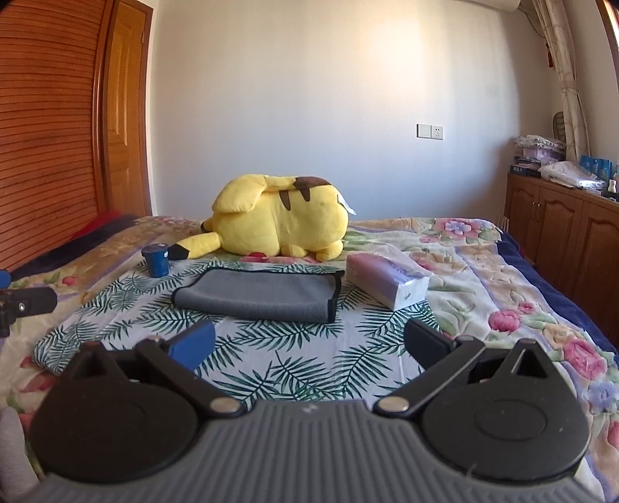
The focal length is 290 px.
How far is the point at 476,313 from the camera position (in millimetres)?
493

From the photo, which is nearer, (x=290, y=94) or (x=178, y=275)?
(x=178, y=275)

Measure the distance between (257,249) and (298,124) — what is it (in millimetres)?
1140

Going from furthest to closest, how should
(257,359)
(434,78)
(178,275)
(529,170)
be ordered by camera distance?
(434,78), (529,170), (178,275), (257,359)

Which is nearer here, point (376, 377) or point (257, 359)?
point (376, 377)

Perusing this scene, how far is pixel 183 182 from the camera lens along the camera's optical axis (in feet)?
5.93

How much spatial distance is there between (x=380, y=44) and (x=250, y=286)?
5.368 ft

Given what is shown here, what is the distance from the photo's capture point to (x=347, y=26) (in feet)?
4.35

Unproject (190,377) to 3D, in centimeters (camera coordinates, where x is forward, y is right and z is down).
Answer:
(6.6, -3.2, 3.3)

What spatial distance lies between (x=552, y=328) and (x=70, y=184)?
136.2cm

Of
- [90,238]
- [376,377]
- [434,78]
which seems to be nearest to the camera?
[376,377]

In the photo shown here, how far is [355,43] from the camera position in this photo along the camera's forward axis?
136.5cm

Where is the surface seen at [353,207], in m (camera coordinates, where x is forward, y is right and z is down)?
(1.737, 0.255, -0.284)

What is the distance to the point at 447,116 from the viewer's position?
1.45 metres

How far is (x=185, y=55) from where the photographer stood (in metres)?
1.47

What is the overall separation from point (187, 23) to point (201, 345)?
7.342 feet

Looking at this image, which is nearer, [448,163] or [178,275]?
[178,275]

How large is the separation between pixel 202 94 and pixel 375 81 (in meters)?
1.09

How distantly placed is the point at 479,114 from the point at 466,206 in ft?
1.99

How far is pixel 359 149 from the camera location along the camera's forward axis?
1.61m

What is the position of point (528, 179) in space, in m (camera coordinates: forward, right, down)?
(1.260, 1.249, -0.428)

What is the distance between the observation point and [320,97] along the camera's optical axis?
151.9 centimetres

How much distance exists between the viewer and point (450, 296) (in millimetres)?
546
